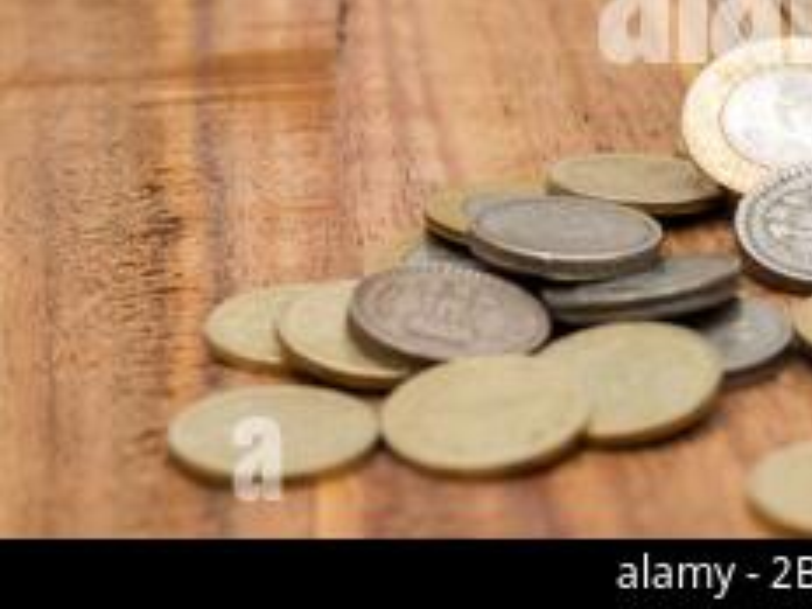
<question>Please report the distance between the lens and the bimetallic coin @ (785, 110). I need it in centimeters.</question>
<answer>57.9 cm</answer>
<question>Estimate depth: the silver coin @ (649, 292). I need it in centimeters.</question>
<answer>53.2 cm</answer>
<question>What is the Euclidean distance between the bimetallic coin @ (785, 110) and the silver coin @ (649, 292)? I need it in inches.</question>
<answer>2.1 in</answer>
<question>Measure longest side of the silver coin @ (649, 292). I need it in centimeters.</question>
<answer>2.2 cm</answer>
